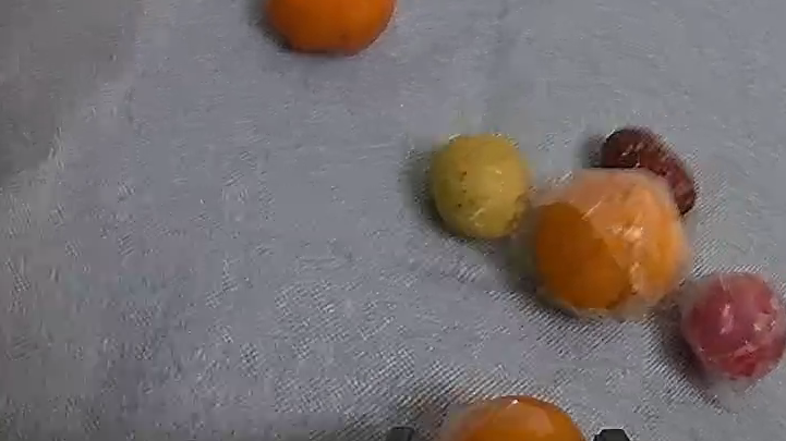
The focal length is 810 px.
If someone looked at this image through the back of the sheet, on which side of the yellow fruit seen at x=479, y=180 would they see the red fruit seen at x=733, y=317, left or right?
left
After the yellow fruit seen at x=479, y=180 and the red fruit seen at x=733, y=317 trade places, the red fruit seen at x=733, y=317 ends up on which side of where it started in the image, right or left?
left
